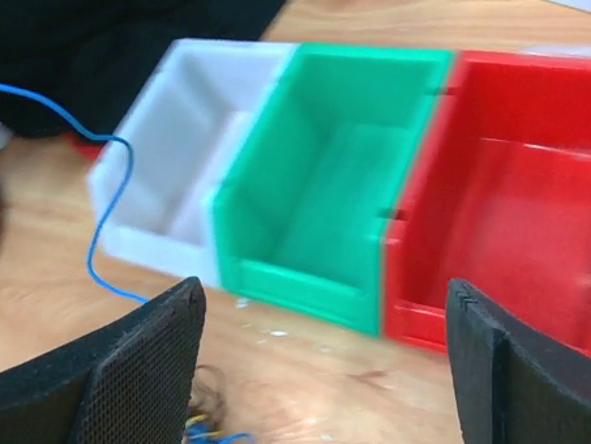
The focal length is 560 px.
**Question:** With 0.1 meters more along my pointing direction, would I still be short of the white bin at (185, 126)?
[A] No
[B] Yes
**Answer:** B

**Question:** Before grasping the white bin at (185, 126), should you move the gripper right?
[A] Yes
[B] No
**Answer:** B

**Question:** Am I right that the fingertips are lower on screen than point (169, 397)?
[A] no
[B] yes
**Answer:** A

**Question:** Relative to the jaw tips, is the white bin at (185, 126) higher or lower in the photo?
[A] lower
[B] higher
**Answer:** B

